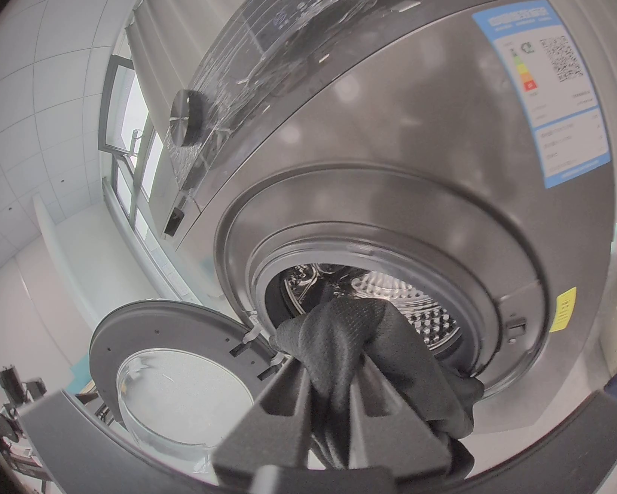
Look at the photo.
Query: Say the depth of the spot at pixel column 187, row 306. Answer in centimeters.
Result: 30.9 cm
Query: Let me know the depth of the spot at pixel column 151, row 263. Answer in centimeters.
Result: 284.9 cm
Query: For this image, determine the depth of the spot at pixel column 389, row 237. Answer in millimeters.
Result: 143 mm
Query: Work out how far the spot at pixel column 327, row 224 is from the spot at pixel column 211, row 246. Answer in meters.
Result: 0.184 m
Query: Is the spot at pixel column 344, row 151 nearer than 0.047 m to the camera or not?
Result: nope
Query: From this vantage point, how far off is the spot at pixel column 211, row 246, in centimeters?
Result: 26.5 cm
